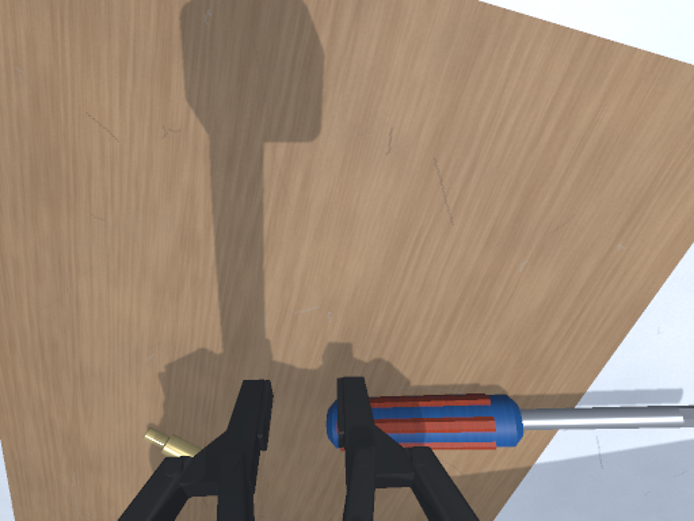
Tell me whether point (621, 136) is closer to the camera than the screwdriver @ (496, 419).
yes

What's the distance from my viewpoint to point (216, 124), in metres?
0.12 metres

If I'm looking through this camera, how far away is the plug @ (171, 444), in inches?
7 inches

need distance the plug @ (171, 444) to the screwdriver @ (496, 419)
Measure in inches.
6 inches

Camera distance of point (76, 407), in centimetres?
18 centimetres

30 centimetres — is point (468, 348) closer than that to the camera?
yes

